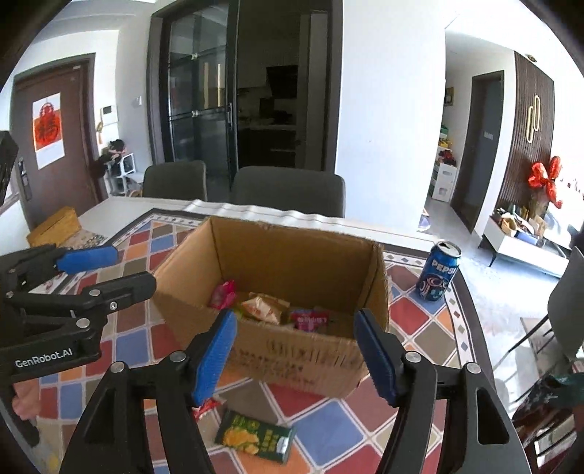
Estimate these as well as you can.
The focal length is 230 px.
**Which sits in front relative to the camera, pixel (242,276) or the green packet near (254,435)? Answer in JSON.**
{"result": "green packet near (254,435)"}

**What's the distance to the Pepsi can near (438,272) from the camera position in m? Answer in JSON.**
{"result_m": 0.331}

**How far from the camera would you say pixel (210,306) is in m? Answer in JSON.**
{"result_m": 0.328}

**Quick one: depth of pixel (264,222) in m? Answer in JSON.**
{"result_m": 0.287}

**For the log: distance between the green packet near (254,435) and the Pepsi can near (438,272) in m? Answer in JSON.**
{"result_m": 0.368}

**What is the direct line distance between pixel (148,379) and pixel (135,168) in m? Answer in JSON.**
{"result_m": 2.313}

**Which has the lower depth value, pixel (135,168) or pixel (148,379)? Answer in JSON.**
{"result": "pixel (148,379)"}

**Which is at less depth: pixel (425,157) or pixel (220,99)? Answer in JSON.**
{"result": "pixel (425,157)"}

